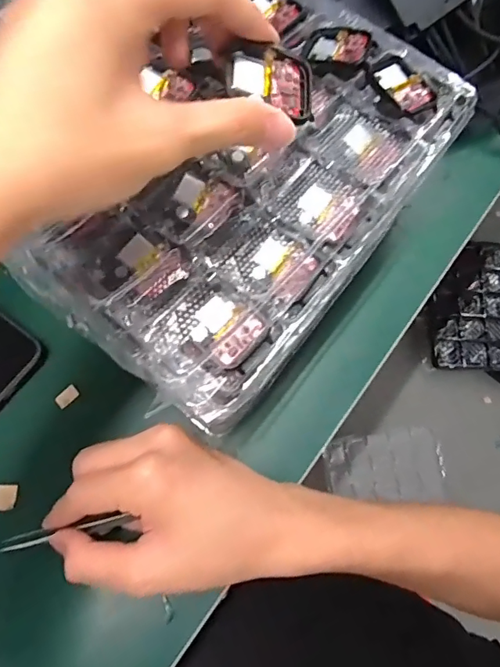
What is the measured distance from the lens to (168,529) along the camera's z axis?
0.852ft

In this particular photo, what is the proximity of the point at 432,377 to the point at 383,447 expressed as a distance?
0.639 feet

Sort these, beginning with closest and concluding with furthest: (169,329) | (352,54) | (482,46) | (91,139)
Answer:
1. (91,139)
2. (169,329)
3. (352,54)
4. (482,46)

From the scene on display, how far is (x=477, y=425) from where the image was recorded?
1.023 metres

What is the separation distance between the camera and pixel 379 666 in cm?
37.9

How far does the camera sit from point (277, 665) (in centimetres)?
38.0

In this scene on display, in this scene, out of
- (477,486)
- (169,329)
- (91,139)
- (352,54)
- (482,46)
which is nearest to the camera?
(91,139)

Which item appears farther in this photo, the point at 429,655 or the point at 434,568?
the point at 429,655

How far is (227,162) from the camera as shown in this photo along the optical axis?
0.281m

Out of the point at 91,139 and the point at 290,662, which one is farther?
the point at 290,662

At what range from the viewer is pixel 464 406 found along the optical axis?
1034 millimetres

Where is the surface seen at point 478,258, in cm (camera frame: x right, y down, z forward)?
(56.1, -18.6, 109.5)

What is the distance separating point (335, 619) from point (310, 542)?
0.505 ft

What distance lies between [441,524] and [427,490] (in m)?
0.741

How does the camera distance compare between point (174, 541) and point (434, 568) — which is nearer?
point (174, 541)

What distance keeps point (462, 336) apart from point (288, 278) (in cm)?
90.6

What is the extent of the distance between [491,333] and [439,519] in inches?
32.90

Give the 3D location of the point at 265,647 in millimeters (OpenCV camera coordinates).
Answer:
(14, 244, 384)

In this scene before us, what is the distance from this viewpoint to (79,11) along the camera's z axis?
0.145 metres

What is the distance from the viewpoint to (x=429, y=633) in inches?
15.53

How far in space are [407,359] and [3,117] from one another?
1015 millimetres

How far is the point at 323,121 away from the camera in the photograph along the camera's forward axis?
0.922 ft

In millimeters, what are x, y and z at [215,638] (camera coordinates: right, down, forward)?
(-25, 235, 383)
